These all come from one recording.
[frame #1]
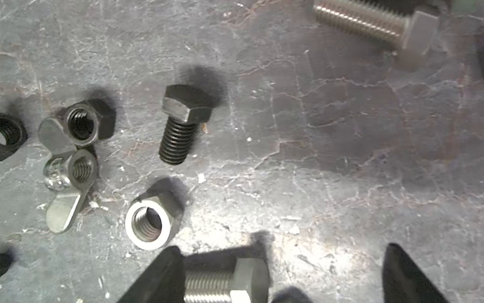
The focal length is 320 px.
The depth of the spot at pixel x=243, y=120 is 16 cm.
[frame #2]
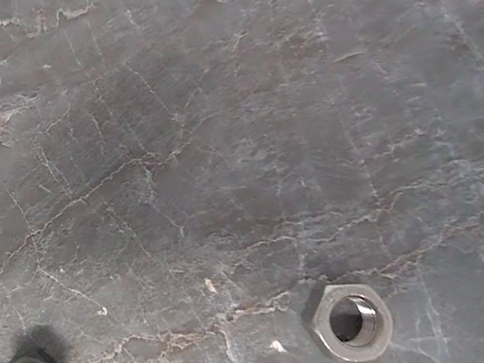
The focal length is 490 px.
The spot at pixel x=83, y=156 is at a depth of 19 cm.
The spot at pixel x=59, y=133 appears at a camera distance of 18 cm.
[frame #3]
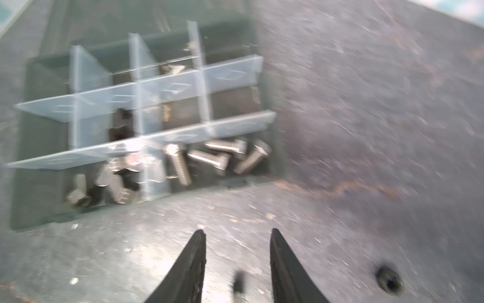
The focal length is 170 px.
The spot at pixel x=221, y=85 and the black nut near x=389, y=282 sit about 29 cm from each other.
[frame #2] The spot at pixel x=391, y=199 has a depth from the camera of 21 cm.
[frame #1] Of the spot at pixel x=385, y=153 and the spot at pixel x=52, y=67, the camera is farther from the spot at pixel x=52, y=67.
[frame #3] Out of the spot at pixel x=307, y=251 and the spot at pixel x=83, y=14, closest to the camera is the spot at pixel x=307, y=251.
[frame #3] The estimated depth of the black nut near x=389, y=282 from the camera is 19 cm.
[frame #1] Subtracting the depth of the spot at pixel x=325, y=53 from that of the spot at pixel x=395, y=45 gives -2 cm.
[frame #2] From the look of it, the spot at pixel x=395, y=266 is 20 cm from the camera.
